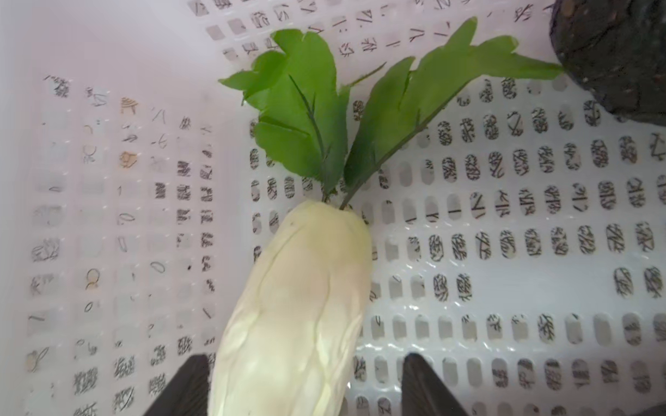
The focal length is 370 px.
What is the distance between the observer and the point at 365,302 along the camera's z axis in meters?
0.146

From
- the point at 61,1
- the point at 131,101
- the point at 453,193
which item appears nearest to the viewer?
the point at 61,1

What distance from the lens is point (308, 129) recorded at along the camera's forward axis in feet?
0.561

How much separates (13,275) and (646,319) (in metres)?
0.220

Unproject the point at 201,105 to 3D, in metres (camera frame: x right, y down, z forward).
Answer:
(-0.066, -0.048, 0.175)

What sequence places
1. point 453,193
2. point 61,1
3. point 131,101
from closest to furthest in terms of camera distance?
1. point 61,1
2. point 131,101
3. point 453,193

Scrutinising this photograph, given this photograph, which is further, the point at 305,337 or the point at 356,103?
the point at 356,103

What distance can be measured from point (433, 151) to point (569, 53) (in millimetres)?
62

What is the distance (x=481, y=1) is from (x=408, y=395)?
136 mm

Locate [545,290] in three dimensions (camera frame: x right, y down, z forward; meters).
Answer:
(0.086, 0.030, 0.160)

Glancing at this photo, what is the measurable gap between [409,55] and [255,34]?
72 mm

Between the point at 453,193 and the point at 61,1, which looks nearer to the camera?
the point at 61,1

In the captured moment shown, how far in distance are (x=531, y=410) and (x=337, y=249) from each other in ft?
0.326

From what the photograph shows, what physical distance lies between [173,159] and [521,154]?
0.154m

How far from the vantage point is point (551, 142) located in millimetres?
161

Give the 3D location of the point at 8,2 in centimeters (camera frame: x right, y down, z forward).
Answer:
(-10.5, -6.2, 10.5)

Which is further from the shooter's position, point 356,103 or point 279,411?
point 356,103

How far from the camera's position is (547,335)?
160mm

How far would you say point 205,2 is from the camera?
0.442 ft

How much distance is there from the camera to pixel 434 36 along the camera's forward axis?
159 mm

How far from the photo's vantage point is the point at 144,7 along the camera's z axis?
131mm

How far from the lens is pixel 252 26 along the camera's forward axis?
0.148 meters

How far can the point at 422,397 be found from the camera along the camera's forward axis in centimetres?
8.4
